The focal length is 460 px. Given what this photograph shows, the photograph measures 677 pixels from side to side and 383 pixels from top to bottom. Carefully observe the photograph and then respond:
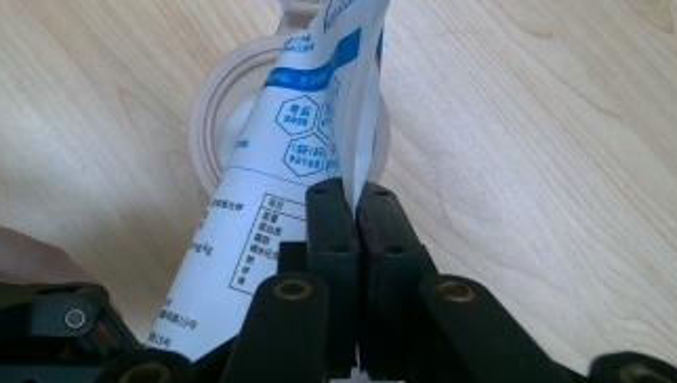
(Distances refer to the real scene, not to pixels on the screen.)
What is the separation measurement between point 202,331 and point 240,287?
0.012m

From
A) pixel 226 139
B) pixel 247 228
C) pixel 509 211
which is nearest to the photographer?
pixel 247 228

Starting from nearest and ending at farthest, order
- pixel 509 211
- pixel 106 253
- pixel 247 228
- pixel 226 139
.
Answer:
pixel 247 228 → pixel 226 139 → pixel 106 253 → pixel 509 211

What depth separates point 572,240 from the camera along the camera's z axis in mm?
285

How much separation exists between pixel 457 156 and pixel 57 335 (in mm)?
229

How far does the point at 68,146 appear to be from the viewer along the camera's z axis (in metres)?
0.257

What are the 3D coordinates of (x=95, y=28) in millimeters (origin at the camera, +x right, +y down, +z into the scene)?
(-144, -96, 262)

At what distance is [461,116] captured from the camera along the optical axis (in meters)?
0.282

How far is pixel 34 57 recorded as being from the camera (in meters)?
0.258

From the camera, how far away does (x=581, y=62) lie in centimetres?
29.1

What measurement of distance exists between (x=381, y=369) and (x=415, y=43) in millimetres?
235

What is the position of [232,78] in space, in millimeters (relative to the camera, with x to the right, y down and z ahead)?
(-42, -44, 178)

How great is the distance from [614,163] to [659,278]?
76 millimetres

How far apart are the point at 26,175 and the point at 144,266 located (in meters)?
0.087

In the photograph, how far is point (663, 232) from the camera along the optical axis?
29.1 cm

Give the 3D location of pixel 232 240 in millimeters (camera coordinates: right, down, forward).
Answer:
(-26, 12, 108)

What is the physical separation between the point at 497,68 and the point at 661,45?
0.345ft

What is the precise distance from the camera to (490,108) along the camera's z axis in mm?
284

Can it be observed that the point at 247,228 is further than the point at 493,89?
No

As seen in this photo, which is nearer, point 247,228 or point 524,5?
point 247,228

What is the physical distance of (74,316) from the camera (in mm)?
108

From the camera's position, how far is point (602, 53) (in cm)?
29.3

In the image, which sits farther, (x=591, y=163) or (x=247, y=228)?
(x=591, y=163)
